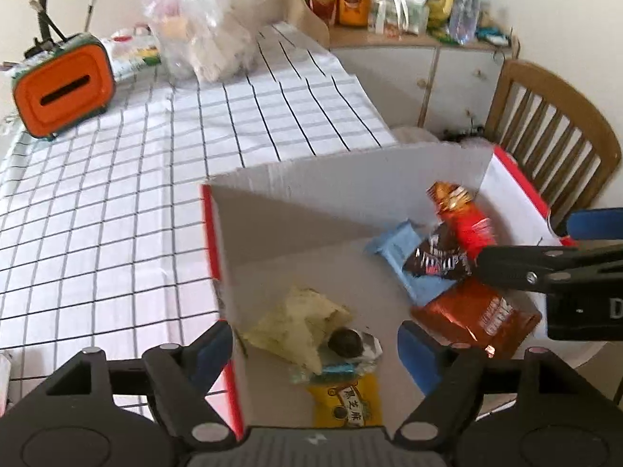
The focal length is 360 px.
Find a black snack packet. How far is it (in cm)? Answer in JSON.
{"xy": [439, 254], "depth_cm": 29.3}
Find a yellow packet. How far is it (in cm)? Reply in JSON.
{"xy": [352, 403], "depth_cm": 24.3}
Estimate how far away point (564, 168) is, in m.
0.749
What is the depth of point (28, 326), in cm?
28.5
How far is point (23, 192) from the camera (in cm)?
41.4
